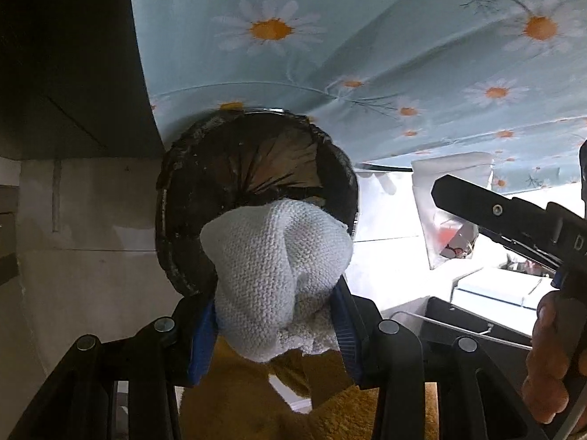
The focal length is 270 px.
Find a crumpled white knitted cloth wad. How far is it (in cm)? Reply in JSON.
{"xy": [277, 273], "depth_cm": 8.8}
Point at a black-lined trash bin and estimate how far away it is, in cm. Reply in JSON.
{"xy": [251, 186], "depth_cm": 44.1}
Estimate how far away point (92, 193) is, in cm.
67.6
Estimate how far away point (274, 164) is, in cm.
40.1
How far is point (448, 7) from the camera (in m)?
0.09
